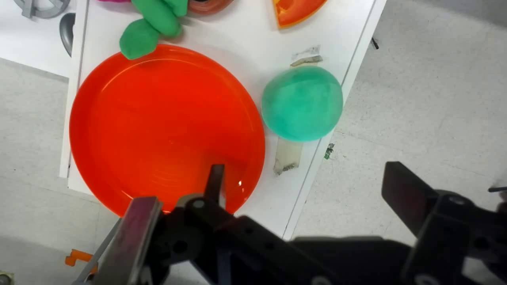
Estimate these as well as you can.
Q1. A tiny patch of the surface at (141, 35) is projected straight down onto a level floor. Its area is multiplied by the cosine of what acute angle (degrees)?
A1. 30 deg

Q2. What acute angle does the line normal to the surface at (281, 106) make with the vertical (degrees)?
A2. 31 deg

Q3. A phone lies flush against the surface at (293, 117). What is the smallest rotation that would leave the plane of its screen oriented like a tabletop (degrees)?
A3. 15 deg

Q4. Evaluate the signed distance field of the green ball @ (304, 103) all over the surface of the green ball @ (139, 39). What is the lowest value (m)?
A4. 0.098 m

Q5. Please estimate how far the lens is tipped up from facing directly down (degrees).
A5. 16 deg

